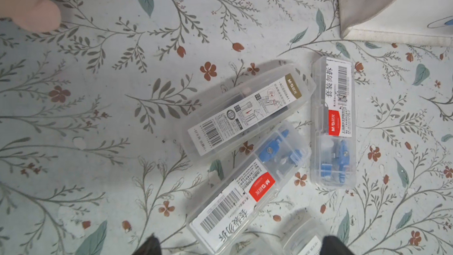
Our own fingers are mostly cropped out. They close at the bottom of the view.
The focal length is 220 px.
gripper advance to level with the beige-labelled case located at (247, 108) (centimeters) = 13.1
